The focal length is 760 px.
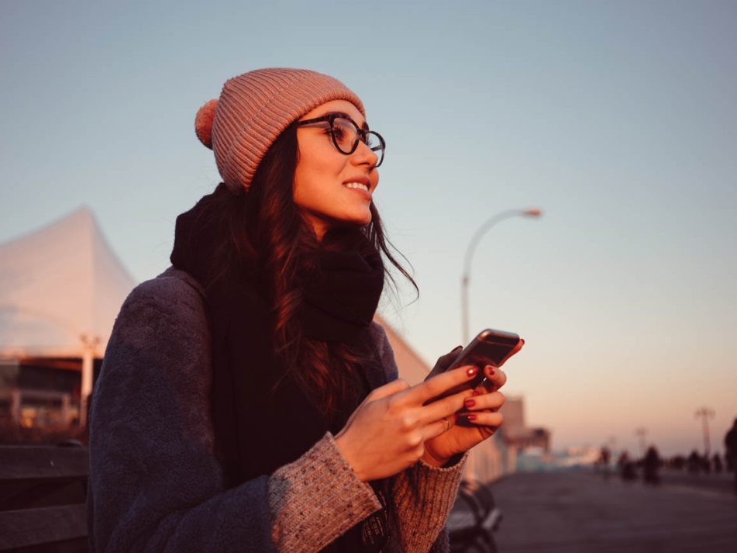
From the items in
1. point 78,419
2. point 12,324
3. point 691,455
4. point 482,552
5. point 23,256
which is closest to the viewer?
point 482,552

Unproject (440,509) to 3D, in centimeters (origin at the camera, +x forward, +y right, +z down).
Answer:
(202, 19, 62)

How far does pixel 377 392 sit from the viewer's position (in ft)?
5.10

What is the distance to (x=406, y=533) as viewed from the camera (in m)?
2.06

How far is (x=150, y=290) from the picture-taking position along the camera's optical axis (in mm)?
1836

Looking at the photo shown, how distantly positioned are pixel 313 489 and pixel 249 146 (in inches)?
40.8

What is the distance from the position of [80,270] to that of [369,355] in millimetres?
32292

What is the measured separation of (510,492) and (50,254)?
22.0 meters

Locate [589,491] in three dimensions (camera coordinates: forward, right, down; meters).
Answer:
(26.22, 7.57, 7.36)

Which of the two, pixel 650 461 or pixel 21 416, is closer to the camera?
pixel 21 416

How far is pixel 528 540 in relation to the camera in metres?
10.4

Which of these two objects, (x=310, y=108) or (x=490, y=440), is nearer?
(x=310, y=108)

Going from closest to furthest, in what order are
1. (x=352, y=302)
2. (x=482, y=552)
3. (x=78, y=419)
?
(x=352, y=302) < (x=482, y=552) < (x=78, y=419)

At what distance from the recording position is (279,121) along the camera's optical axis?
2.16m

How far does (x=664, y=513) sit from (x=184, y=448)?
50.8ft

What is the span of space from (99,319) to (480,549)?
87.3ft

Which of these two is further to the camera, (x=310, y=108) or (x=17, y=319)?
(x=17, y=319)

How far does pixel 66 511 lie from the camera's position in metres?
2.73

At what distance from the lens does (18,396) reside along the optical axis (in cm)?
2714

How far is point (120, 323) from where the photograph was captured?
1.78 m

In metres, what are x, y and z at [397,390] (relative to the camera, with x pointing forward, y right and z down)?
(1.54, 0.06, 0.23)

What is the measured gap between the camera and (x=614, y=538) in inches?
406

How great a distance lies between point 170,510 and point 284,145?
1073mm
